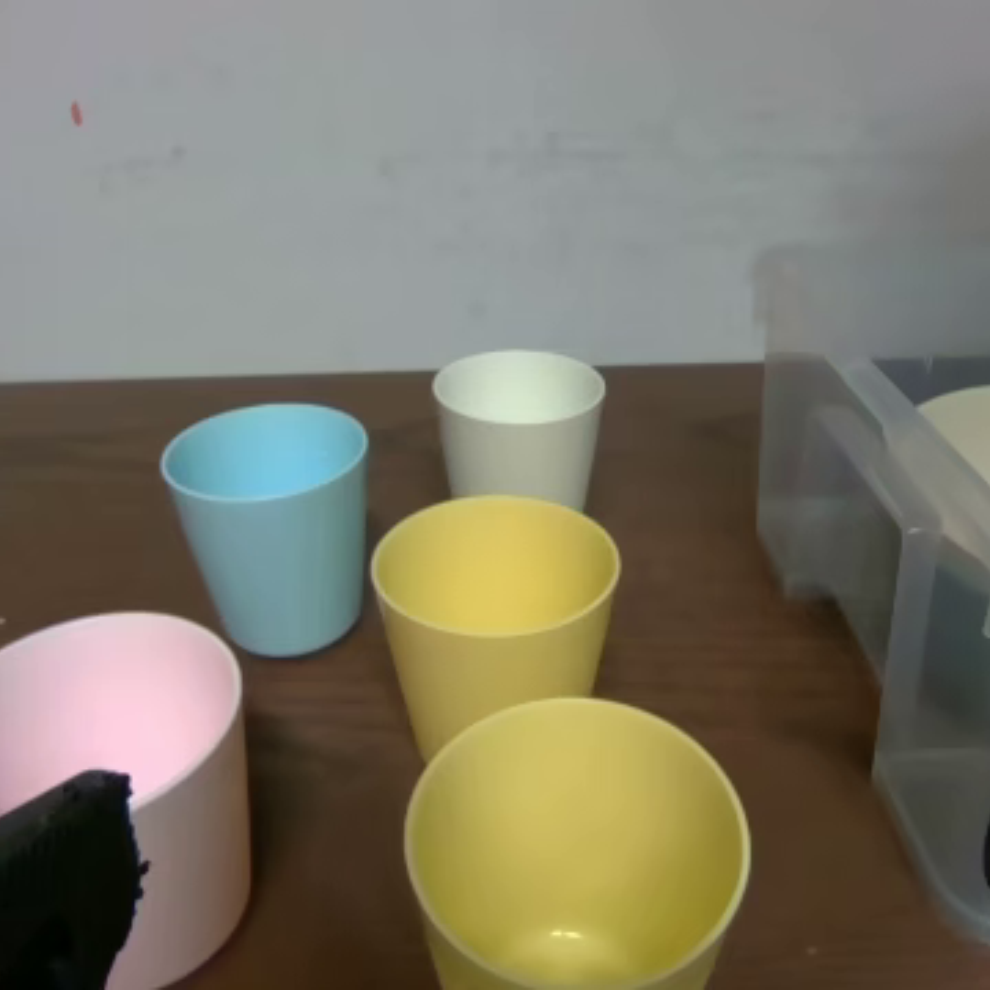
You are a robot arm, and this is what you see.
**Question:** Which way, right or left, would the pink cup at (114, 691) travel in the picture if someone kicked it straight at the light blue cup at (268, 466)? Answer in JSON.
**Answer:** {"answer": "right"}

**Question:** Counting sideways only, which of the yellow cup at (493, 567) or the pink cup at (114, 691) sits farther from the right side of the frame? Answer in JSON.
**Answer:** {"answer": "the pink cup"}

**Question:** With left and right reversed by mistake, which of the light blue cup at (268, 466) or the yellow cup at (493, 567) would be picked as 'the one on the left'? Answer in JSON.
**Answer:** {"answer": "the yellow cup"}

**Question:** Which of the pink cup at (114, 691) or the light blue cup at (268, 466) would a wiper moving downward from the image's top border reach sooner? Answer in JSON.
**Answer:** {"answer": "the light blue cup"}

